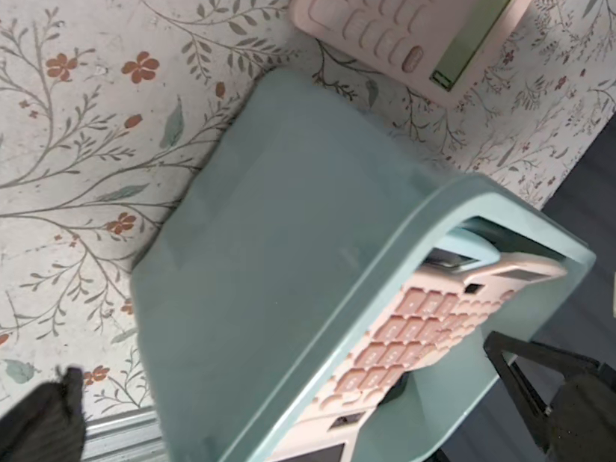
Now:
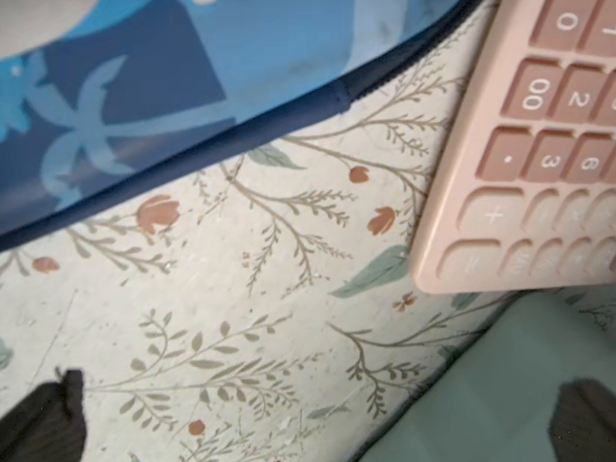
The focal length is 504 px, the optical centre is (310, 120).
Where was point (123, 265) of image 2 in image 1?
out of view
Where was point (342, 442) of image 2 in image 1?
hidden
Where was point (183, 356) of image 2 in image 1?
[226, 14]
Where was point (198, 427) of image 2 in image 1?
[221, 90]
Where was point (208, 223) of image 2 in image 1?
out of view
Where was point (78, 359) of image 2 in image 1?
out of view
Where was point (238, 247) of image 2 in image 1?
out of view
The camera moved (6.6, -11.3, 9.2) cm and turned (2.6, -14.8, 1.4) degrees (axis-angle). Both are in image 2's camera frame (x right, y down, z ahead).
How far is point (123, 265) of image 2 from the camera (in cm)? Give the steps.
Same point in image 1: out of view, so can't triangulate
Estimated depth ≈ 14.2 cm
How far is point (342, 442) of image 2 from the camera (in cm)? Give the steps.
Same point in image 1: hidden, so can't triangulate
Estimated depth ≈ 24.4 cm
